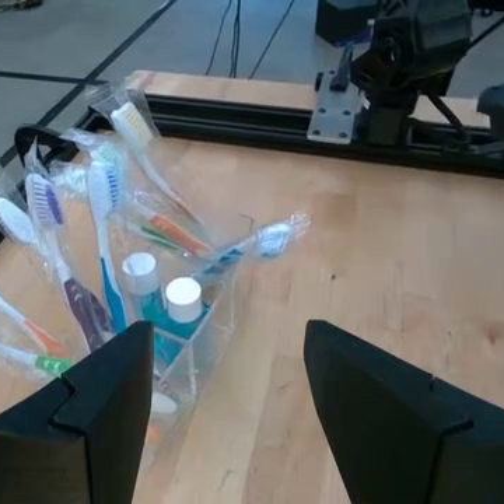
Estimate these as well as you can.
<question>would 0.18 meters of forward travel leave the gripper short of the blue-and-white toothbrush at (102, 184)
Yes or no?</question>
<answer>No</answer>
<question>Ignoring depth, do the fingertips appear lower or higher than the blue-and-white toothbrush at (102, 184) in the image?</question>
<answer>Lower</answer>
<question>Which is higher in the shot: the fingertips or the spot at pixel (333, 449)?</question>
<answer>The fingertips</answer>
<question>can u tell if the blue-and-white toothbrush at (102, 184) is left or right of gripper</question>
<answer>Left</answer>
